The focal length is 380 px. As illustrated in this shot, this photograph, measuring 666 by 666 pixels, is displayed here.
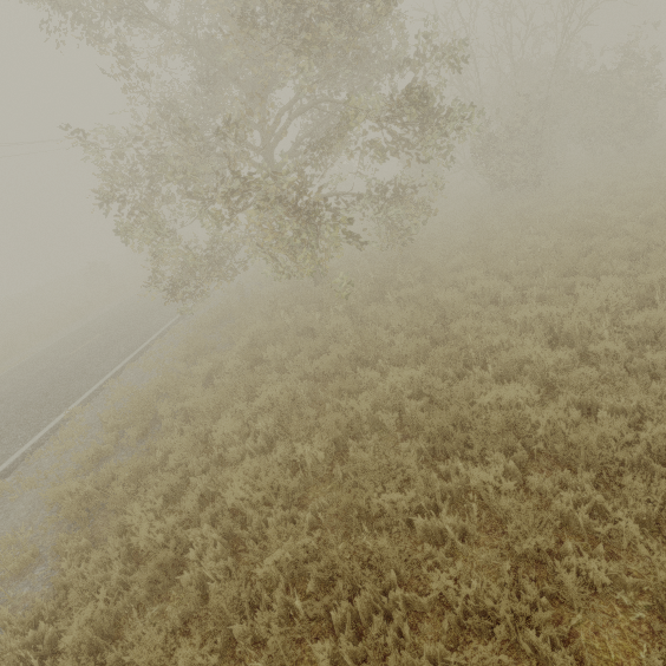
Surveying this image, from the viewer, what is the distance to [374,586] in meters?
3.84

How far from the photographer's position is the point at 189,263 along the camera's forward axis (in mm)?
10747

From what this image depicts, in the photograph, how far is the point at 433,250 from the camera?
12.8 meters

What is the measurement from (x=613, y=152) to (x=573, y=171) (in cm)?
488

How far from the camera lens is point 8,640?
4.49 meters

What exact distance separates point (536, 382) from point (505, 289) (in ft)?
11.6

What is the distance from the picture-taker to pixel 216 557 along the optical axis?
4.78m

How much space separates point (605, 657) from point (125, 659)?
435 centimetres

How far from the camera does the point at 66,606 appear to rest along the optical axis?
501 centimetres

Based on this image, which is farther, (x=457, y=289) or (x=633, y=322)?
(x=457, y=289)

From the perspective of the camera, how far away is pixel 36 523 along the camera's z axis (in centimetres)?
645

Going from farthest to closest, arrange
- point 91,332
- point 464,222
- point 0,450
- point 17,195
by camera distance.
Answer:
point 17,195 > point 91,332 > point 464,222 > point 0,450

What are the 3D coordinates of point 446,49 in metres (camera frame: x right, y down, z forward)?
(2.63, -6.57, 8.50)

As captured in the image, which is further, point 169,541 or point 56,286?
point 56,286

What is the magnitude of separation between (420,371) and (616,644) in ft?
13.1

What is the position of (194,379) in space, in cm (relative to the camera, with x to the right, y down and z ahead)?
(-343, 114, 937)

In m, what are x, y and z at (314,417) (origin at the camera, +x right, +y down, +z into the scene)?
(-0.33, 1.48, 6.74)

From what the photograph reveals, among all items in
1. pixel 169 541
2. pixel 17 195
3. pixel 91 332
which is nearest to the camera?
pixel 169 541

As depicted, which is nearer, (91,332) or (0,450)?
(0,450)

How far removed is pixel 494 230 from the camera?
13.0m

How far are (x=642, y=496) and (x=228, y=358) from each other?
850 centimetres

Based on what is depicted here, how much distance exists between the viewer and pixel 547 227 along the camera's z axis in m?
11.9
